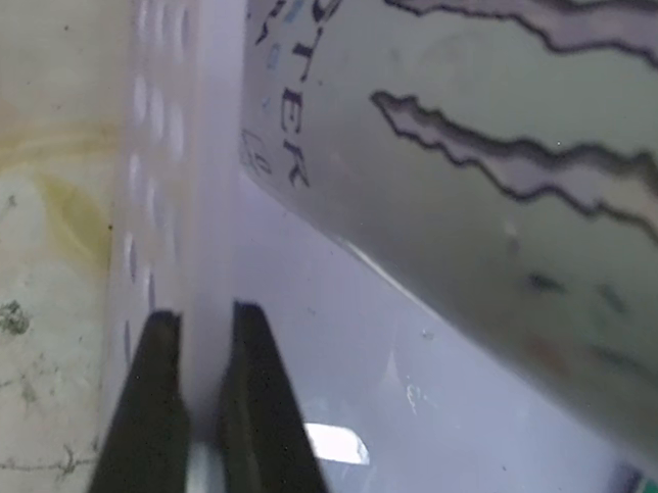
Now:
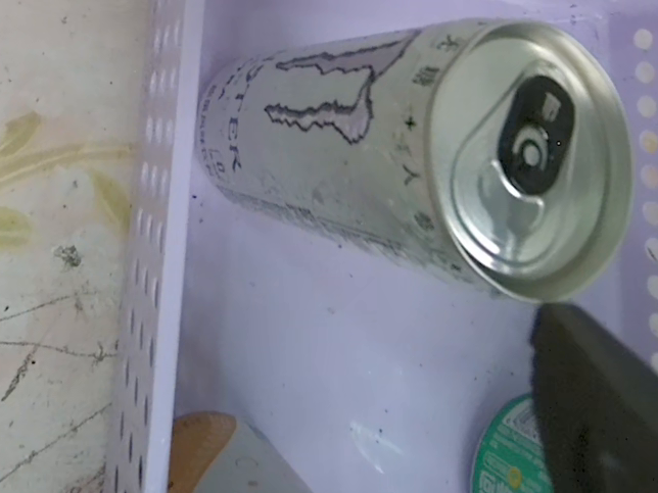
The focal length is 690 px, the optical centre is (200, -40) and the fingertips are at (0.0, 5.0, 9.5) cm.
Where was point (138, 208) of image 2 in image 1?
[124, 232]
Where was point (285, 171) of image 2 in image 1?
[431, 245]
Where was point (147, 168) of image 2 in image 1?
[139, 166]
